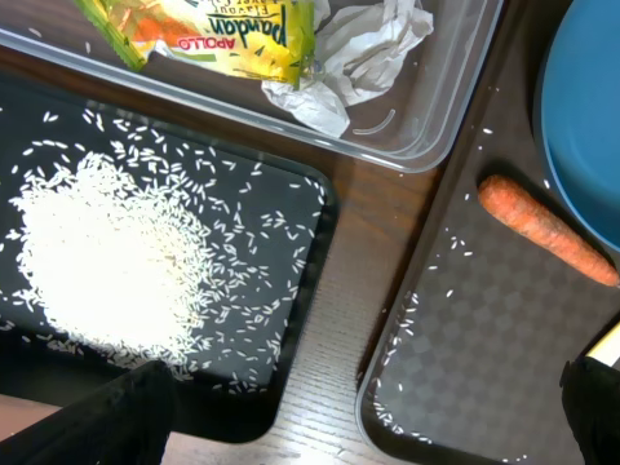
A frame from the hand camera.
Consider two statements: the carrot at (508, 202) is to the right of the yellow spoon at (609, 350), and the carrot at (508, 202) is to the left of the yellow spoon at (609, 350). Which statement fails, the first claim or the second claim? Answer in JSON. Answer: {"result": "the first claim"}
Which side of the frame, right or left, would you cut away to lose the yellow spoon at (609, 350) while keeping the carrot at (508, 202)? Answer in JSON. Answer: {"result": "right"}
